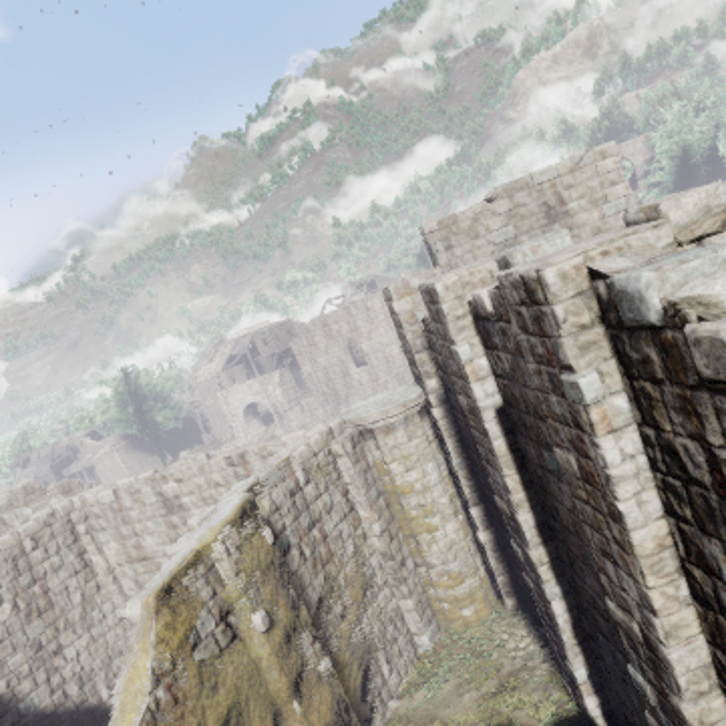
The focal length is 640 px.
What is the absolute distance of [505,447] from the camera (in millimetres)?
10253

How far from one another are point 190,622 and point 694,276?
28.3 ft

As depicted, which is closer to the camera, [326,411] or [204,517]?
[204,517]

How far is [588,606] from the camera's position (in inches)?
384

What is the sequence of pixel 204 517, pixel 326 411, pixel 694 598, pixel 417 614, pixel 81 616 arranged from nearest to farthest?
pixel 694 598
pixel 204 517
pixel 417 614
pixel 81 616
pixel 326 411

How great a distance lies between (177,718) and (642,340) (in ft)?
27.1

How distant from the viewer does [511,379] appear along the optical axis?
9.29m

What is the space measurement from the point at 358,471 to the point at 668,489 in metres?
9.99

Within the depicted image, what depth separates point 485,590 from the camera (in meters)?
16.1

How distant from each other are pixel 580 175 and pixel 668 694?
17.0 m

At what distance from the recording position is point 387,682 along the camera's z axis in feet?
46.4

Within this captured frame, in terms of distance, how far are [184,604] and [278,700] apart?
2.73 meters

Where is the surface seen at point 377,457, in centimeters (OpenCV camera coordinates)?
(37, 239, 1574)

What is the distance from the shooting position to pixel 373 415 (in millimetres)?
15029

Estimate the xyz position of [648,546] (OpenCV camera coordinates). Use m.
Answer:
(2.79, 1.80, 6.02)

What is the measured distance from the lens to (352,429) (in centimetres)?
1570

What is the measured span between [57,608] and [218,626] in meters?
10.6

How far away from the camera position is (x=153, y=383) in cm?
8019

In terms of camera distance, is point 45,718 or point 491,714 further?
point 45,718

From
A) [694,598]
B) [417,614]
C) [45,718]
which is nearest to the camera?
[694,598]

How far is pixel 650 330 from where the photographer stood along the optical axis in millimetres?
5151

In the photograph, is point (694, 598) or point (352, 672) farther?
point (352, 672)

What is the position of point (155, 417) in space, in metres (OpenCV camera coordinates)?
(-25.47, 7.05, 80.53)
